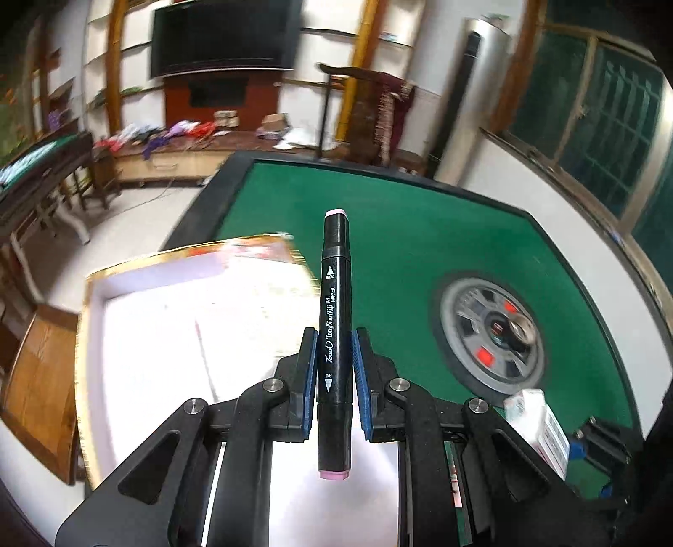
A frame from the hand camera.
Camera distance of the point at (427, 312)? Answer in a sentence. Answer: The distance from the camera to the point at (427, 312) is 30.9 cm.
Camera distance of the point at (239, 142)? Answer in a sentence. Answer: The distance from the camera to the point at (239, 142) is 171.3 cm.
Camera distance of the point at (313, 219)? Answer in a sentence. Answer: The distance from the camera to the point at (313, 219) is 40.2 cm.
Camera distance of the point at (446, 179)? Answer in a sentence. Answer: The distance from the camera to the point at (446, 179) is 190.0 cm.
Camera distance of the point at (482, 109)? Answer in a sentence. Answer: The distance from the camera to the point at (482, 109) is 144.9 cm.
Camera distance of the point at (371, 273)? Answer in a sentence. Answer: The distance from the camera to the point at (371, 273) is 34.1 cm.
